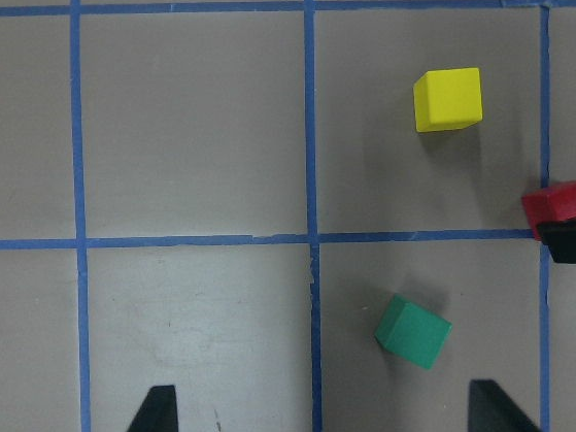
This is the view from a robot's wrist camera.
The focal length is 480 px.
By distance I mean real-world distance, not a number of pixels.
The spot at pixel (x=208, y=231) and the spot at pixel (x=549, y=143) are 36.4 centimetres apart.
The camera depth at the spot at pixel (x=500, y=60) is 49.2 centimetres.
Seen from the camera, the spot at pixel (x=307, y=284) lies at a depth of 49.2 centimetres.
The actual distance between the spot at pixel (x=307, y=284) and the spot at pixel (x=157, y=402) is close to 36.4 centimetres.
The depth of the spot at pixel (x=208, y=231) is 48.8 centimetres.
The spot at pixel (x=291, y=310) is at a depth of 49.2 centimetres.
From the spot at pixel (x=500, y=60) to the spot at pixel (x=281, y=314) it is 34.5 centimetres.
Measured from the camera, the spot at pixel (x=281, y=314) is 49.2 centimetres away.
